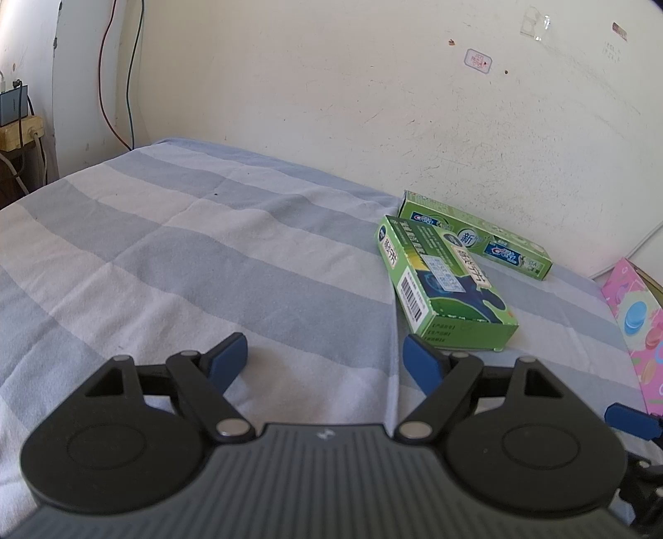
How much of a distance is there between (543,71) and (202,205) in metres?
0.433

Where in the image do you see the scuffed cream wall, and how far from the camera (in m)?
[332,83], 0.347 m

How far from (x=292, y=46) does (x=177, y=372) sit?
1.328 feet

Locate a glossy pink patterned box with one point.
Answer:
(634, 324)

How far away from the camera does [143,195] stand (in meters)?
0.258

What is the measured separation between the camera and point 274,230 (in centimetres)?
25.7

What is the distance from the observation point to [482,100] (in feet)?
1.015

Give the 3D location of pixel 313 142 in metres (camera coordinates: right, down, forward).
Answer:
(-0.014, -0.170, 0.398)

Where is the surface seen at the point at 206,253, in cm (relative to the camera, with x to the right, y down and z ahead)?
(-8.4, -1.1, 21.3)

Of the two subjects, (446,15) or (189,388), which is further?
(446,15)

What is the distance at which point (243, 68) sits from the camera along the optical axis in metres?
0.357

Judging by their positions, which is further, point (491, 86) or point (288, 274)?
point (491, 86)

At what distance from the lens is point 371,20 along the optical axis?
0.949ft

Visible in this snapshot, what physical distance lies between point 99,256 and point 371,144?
13.24 inches

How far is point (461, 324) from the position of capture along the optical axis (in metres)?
0.173

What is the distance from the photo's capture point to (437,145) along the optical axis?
359 mm

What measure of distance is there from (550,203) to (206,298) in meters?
0.441

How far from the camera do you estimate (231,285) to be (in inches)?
7.61

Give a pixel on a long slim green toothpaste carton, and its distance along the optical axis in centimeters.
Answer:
[477, 236], 30.9 centimeters

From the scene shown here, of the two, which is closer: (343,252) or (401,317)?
(401,317)
